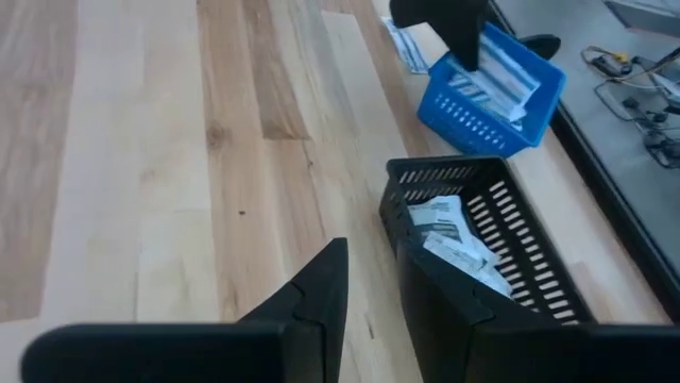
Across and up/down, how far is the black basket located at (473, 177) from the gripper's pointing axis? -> Right 99 millimeters; down 32 millimeters.
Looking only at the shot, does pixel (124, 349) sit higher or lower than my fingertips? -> Lower.
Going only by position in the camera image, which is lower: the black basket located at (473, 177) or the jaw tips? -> The jaw tips.
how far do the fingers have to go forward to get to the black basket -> About 174 millimeters.
